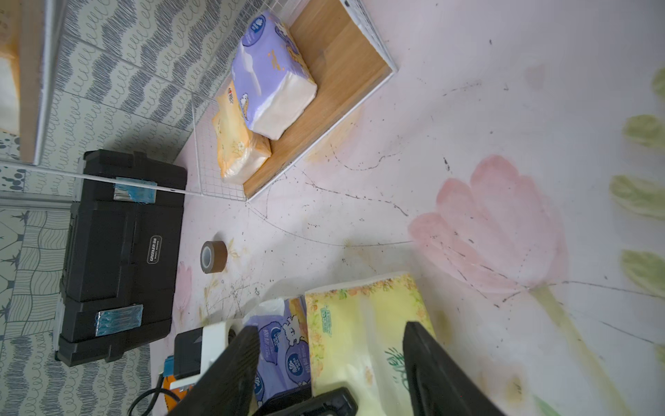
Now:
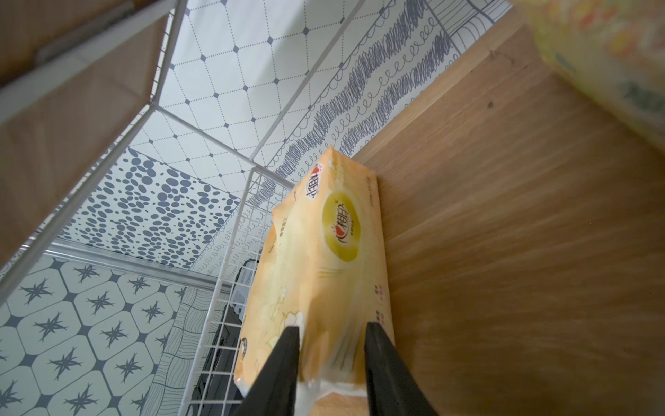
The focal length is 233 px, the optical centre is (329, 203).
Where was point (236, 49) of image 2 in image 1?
out of view
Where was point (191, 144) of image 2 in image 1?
out of view
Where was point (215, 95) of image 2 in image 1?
out of view
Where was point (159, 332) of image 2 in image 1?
[4, 254]
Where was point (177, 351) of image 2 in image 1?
[38, 266]
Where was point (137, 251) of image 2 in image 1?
out of view
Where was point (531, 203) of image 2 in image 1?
out of view
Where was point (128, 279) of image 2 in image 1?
out of view
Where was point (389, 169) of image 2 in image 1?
out of view
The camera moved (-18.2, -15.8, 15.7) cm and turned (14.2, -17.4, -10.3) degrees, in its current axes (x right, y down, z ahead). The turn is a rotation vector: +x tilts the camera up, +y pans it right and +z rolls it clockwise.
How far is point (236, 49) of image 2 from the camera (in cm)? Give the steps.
In image 1: out of view, so can't triangulate
Estimated depth ≈ 28.3 cm
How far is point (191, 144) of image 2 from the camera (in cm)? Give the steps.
In image 1: out of view, so can't triangulate
Estimated depth ≈ 38.0 cm
